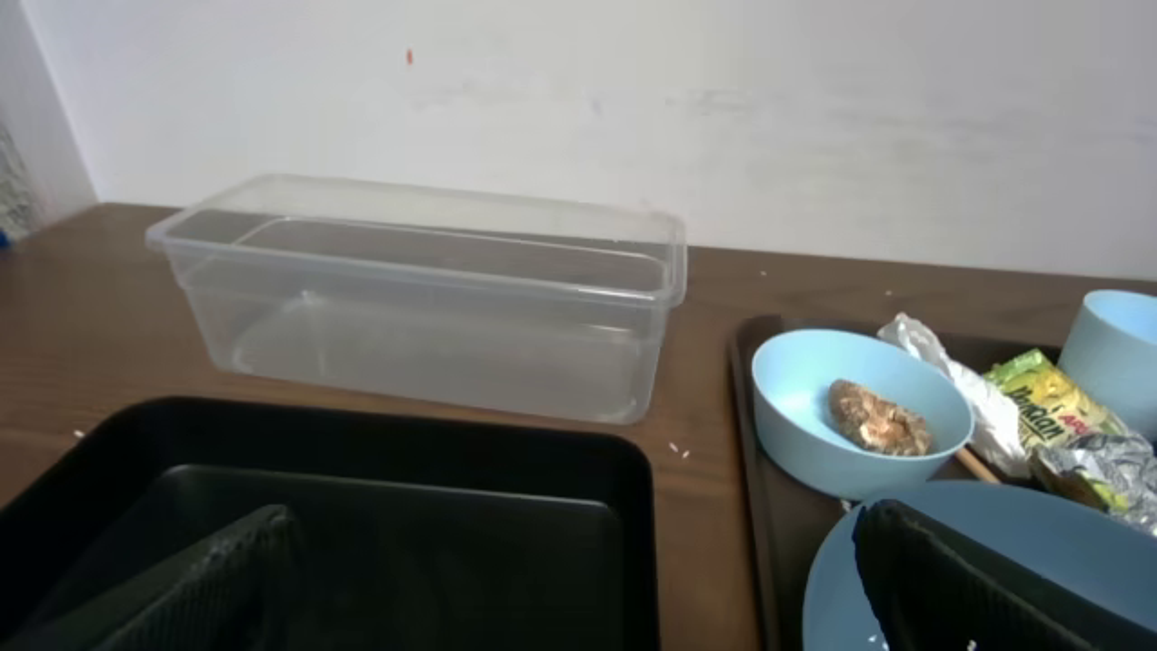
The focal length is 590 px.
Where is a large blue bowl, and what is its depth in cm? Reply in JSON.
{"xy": [808, 358], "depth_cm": 38.9}
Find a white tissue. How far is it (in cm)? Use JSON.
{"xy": [906, 333], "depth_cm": 37.2}
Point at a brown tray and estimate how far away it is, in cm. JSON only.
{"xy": [792, 514], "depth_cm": 30.9}
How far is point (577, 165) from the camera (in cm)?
58.5
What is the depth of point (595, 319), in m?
0.321
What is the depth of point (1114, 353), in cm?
33.5
